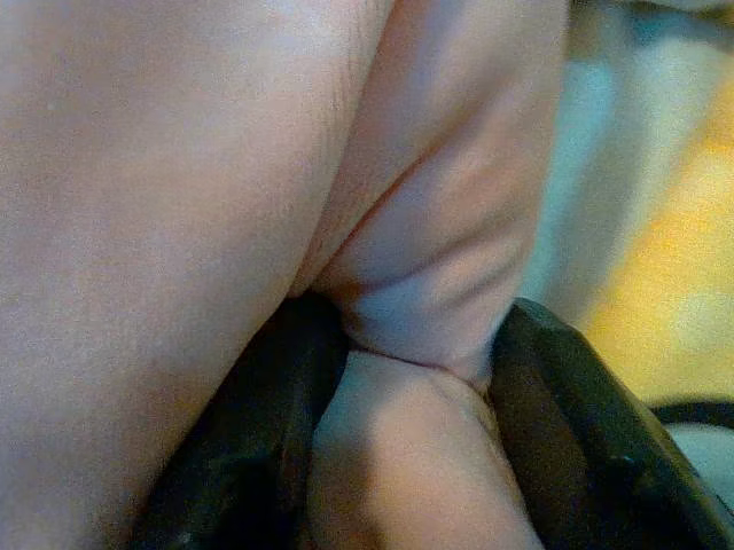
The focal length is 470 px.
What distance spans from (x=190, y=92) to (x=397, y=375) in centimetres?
5.5

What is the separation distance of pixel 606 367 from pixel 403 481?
35 mm

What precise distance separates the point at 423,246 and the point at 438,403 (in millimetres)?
27

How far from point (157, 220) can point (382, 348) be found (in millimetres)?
46

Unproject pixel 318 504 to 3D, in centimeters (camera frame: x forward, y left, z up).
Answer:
(6.7, 0.7, -3.4)

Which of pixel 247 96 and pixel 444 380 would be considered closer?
pixel 247 96

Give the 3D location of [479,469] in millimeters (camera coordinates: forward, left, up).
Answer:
(69, -17, -30)

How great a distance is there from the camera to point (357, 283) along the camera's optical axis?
78 millimetres

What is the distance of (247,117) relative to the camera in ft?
0.183

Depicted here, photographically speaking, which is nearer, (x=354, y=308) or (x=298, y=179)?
(x=298, y=179)

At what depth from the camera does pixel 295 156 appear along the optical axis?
56 millimetres

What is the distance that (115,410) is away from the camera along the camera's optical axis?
2.07 inches

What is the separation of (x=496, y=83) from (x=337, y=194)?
27 millimetres

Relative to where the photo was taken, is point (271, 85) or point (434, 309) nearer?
point (271, 85)

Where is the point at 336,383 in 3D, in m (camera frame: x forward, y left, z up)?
(0.082, 0.005, -0.020)

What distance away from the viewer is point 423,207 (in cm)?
7.0

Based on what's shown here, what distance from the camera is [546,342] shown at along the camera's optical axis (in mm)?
76

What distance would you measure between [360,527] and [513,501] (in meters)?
0.023

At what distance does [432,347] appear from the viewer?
0.273ft

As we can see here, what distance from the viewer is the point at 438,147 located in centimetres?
6.7

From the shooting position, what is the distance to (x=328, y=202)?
2.58 inches
